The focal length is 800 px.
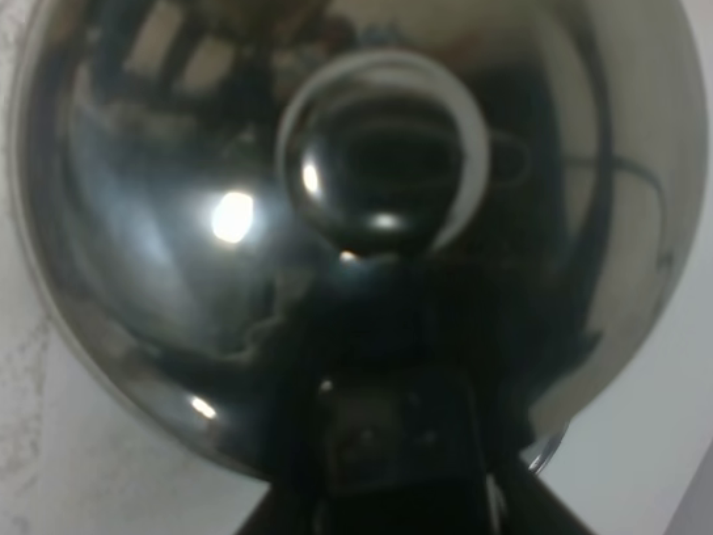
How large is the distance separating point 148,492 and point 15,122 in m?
0.14

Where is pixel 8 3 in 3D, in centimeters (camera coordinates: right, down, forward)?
(-7.5, -5.7, 17.3)

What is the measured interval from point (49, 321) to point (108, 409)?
39 millimetres

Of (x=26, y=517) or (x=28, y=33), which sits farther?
(x=26, y=517)

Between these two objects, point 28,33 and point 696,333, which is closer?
point 28,33

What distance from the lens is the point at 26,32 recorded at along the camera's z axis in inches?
6.95

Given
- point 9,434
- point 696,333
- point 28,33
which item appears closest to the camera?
point 28,33

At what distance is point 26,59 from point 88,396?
0.10m

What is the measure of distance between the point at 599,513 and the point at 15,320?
0.37 metres

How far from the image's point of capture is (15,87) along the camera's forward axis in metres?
0.18

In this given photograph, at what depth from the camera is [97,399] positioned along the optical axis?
24.0cm

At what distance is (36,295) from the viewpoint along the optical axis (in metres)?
0.21

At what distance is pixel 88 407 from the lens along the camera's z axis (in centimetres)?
24.0

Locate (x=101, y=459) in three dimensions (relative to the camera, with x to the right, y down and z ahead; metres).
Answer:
(-0.079, 0.060, 0.253)

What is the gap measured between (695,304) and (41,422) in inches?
12.23

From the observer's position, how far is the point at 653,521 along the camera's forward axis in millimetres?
513

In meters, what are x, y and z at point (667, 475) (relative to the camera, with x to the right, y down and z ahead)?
(0.189, 0.126, 0.490)

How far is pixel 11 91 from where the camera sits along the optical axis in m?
0.18

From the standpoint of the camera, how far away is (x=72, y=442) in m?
0.24

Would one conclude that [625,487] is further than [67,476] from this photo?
Yes

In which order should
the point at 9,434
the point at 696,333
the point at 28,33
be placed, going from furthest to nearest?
the point at 696,333 → the point at 9,434 → the point at 28,33

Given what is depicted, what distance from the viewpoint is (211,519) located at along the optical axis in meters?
0.29

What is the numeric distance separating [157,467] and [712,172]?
10.17 inches
